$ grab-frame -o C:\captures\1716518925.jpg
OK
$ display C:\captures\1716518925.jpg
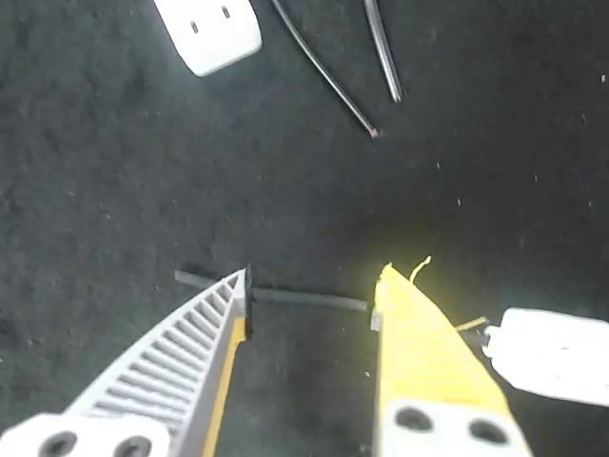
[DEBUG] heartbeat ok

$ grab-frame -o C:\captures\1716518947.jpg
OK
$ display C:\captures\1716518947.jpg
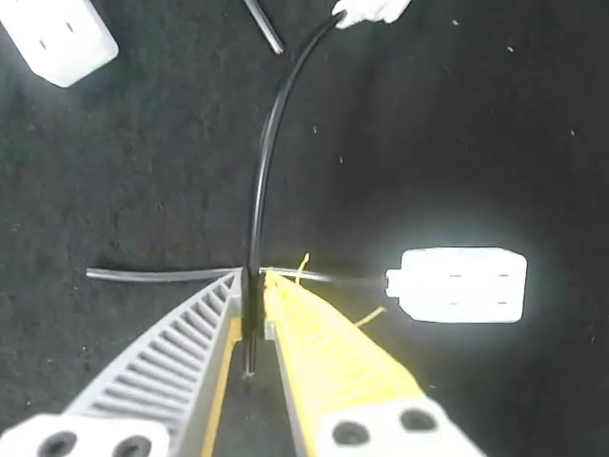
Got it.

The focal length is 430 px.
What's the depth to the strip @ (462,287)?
The camera is 17.6 cm from the strip @ (462,287).
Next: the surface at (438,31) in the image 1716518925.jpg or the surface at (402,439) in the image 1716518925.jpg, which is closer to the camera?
The surface at (402,439) in the image 1716518925.jpg, by the look of it.
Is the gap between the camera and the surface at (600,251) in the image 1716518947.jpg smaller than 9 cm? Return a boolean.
false
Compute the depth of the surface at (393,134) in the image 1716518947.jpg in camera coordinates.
I'd estimate 18.7 cm.
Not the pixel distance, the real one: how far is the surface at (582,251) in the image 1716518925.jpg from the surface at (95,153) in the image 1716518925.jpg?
Roughly 20.0 cm.
